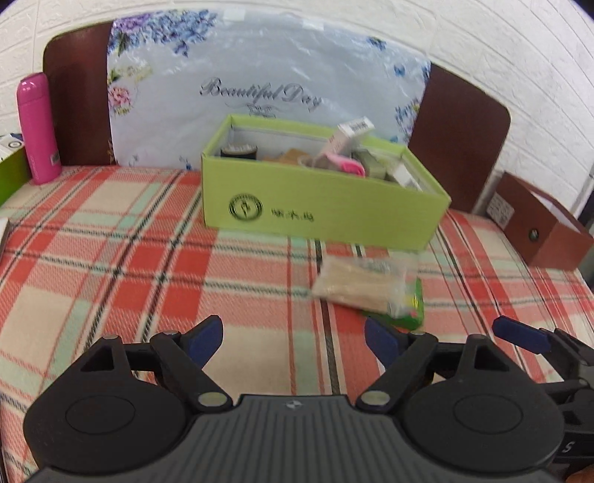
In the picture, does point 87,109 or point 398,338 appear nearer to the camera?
point 398,338

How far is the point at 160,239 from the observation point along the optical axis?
0.904 feet

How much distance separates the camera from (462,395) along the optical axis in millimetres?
52

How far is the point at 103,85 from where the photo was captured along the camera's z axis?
295 mm

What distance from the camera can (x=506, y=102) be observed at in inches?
13.90

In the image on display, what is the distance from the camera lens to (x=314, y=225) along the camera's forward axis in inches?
12.05

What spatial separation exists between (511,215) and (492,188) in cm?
8.0

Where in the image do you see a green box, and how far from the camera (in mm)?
[319, 208], 289 mm

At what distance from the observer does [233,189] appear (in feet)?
0.886

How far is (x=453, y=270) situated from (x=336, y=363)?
0.232 m

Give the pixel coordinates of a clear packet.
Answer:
[362,281]

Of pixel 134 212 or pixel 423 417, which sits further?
pixel 134 212

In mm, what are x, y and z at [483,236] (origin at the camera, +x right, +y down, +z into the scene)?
(345, -27, 414)

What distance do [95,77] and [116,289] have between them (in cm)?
34.5

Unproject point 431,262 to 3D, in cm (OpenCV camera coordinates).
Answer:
(18.5, 1.5, 33.6)

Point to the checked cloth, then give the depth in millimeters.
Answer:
[111,260], 240 millimeters

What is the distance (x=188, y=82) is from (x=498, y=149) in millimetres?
554

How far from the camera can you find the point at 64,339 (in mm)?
167

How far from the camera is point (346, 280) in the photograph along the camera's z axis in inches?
9.92

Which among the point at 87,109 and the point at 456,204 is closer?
the point at 87,109

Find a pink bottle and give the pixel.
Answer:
(37,128)
